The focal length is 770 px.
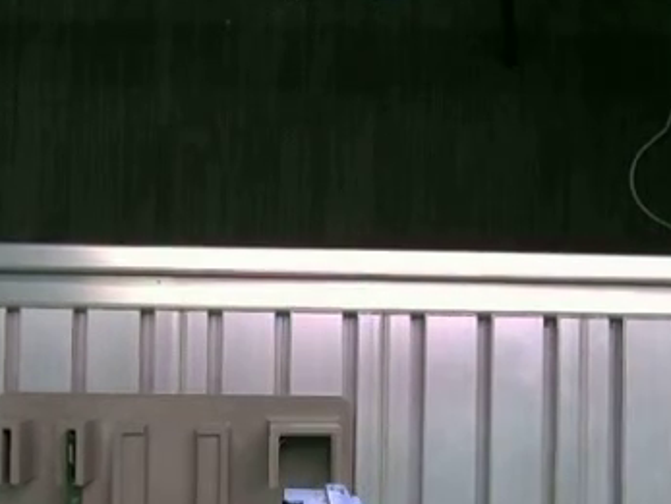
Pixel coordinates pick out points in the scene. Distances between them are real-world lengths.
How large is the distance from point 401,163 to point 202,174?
13.08 inches

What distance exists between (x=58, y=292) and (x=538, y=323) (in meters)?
0.284

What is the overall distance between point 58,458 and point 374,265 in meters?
0.213

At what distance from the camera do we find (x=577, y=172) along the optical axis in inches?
52.19

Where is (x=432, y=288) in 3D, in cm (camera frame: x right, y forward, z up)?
(5.7, 45.8, -2.3)

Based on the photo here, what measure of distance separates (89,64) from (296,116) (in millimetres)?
357

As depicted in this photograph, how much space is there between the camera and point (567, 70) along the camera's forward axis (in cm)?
134.5

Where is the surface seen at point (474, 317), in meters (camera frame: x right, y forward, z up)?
(0.082, 0.458, -0.040)

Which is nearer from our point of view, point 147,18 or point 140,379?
point 140,379

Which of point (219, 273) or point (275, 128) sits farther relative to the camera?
point (275, 128)

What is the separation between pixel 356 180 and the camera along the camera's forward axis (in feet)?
4.264

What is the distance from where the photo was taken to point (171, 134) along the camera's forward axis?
1292mm

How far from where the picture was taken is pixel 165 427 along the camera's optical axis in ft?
1.390

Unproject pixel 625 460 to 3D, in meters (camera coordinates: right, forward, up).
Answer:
(0.173, 0.453, -0.125)

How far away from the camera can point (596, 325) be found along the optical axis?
1.516 ft

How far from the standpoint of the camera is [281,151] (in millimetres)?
1298

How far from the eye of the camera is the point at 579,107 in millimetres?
1339

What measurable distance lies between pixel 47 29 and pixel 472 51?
0.714m

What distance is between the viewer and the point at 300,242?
128.4 cm

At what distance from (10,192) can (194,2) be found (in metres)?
0.442

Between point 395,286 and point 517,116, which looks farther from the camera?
point 517,116
